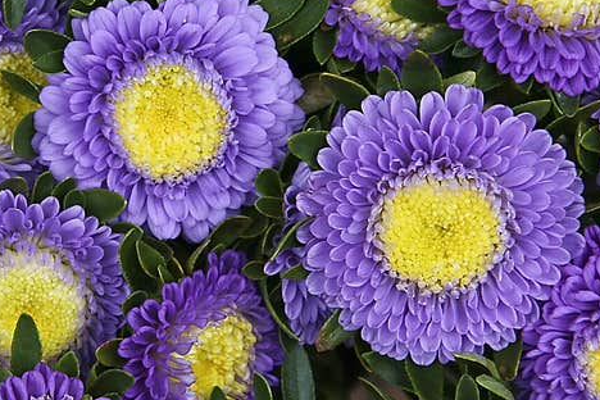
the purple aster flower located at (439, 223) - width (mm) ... 51
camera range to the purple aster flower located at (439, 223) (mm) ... 308
